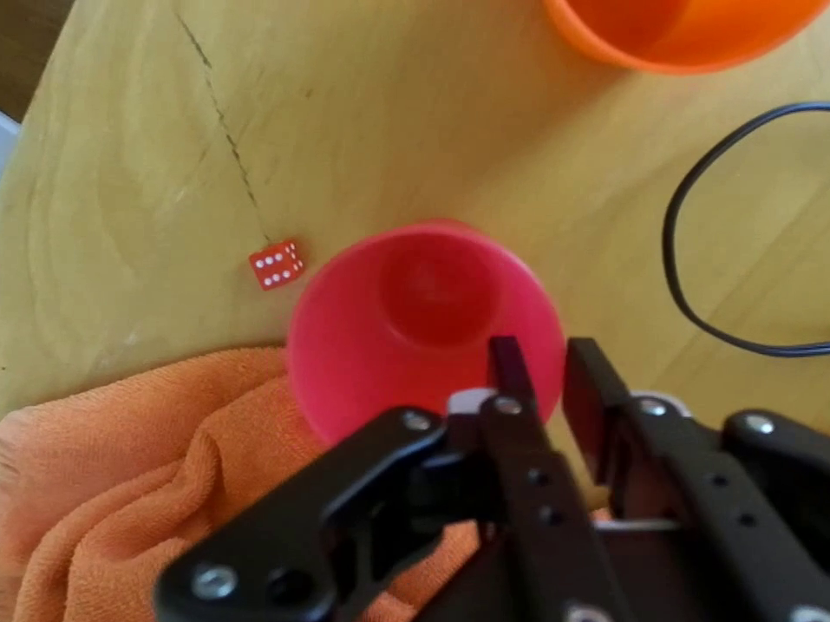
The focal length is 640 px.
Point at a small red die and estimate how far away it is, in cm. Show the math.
Pixel: (278, 265)
Edges: (255, 275), (299, 255)
Apparent size = √((299 - 255)² + (275 - 255)²) = 48 px
True size ≈ 1.8 cm
Depth = focal length × true size / apparent size = 640 × 1.8 / 48 = 24.0 cm
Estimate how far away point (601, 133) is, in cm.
23.6
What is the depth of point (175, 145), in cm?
24.8
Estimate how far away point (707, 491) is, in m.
0.094
